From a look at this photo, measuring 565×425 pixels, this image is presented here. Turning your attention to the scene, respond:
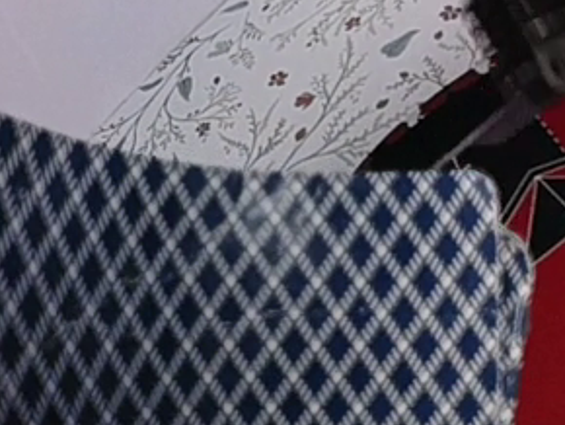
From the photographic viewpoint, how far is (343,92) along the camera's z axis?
47.1 centimetres

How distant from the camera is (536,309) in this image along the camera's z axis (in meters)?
0.32

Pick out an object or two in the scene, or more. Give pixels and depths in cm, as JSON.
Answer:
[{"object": "deck", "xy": [203, 386], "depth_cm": 5.6}]

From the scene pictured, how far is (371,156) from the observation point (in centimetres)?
42.4

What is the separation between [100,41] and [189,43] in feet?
0.28

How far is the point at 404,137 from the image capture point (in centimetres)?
42.0

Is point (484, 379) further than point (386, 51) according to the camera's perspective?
No

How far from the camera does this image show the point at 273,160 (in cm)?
46.4

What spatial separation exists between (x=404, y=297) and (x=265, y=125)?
43.5 centimetres

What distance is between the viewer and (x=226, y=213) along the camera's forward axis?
0.192ft

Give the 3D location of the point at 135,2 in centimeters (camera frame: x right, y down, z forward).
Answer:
(-13.1, -18.5, 56.0)

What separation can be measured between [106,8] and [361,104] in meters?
0.25

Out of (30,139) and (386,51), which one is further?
(386,51)

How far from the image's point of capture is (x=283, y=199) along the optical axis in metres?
0.06

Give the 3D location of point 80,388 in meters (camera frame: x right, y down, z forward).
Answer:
(-0.017, 0.015, 0.053)

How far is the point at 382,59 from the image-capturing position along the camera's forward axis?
0.47 metres

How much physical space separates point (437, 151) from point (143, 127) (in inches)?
10.58
